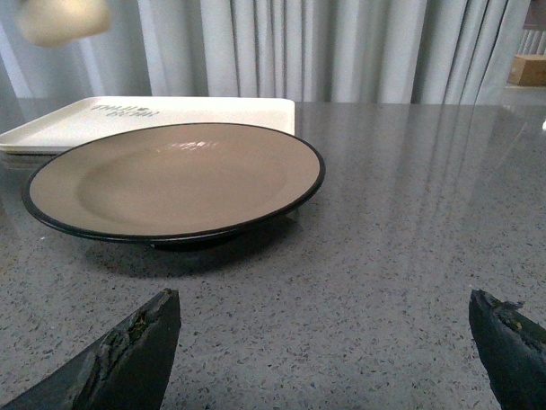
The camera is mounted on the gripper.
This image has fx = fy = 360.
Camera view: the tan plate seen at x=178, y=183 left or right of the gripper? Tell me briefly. Left, no doubt.
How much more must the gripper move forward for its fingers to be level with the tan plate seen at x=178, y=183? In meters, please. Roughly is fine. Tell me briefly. 0.22 m forward.
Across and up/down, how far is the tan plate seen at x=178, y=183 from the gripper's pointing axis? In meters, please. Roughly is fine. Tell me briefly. You'd move 0.11 m left and 0.06 m down.
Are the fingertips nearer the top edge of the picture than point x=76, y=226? No.
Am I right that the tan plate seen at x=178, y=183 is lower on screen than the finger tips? No.
